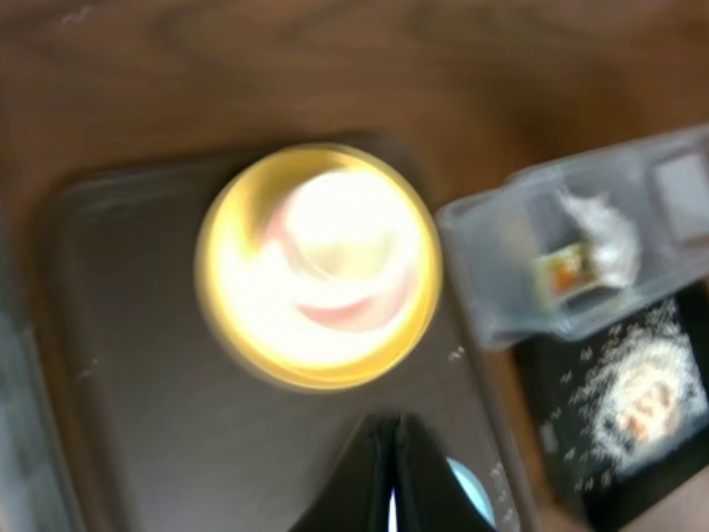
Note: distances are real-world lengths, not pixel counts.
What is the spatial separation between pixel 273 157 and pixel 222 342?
14.5cm

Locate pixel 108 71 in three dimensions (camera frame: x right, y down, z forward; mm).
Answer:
(-179, -142, 360)

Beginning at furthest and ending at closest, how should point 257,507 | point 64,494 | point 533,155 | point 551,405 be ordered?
1. point 533,155
2. point 551,405
3. point 257,507
4. point 64,494

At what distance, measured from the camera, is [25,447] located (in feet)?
0.963

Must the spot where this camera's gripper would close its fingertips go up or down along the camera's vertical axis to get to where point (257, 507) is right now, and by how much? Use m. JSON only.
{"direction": "down", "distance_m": 0.135}

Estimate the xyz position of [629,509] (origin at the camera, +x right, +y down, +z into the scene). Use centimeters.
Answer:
(27.0, 23.9, 45.0)

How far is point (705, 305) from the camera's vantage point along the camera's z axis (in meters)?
0.543

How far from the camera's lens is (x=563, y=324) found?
0.383 metres

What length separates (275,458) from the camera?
1.145 feet

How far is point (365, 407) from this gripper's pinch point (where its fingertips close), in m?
0.295

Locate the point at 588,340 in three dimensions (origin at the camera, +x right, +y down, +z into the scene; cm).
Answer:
(23.7, 7.6, 47.0)

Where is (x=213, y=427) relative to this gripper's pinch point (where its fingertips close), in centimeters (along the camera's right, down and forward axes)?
(-10.2, 7.8, 24.3)

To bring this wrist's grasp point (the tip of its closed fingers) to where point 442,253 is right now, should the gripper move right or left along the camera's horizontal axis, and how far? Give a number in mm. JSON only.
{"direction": "right", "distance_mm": 74}

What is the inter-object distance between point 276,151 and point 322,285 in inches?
4.76

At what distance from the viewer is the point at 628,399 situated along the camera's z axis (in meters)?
0.478

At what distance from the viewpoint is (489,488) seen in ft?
1.331

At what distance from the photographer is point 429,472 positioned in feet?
0.221

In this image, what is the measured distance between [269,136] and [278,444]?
0.783 ft

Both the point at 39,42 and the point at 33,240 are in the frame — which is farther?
the point at 39,42

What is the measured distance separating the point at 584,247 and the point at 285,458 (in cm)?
34.2

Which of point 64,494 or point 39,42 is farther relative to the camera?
point 39,42

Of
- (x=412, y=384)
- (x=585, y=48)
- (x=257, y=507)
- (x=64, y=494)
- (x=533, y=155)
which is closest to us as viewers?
(x=64, y=494)

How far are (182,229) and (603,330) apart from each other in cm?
41.3

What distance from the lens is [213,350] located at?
1.141ft

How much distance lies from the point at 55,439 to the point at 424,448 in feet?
1.004

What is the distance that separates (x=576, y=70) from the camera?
1.803 ft

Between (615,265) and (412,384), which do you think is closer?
(412,384)
